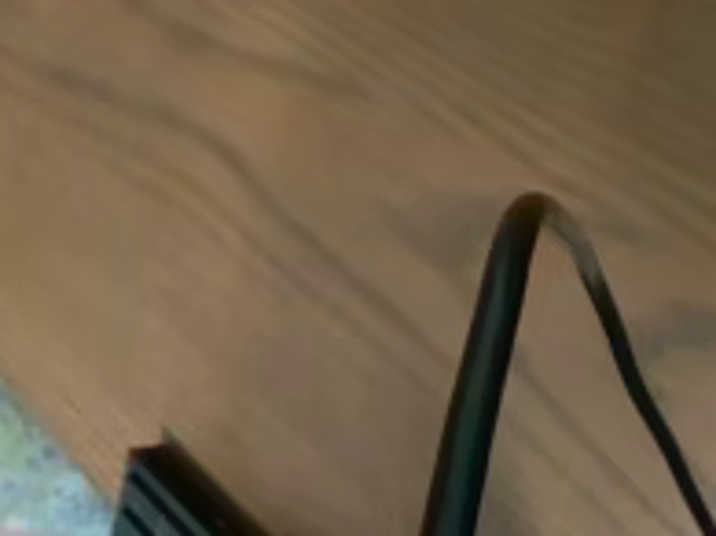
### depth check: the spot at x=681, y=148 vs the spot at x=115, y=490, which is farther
The spot at x=115, y=490, by depth.

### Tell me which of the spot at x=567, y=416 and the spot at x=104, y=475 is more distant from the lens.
Probably the spot at x=104, y=475.

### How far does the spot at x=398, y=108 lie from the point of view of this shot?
I'd say 463mm.

